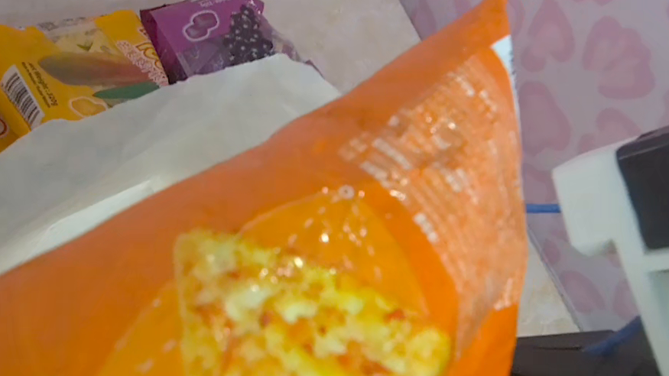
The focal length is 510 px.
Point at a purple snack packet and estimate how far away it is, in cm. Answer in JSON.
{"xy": [215, 31], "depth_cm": 48.9}
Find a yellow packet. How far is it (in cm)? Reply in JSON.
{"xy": [62, 69], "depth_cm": 41.5}
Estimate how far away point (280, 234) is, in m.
0.070
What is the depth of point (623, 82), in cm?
54.9
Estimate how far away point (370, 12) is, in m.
0.675
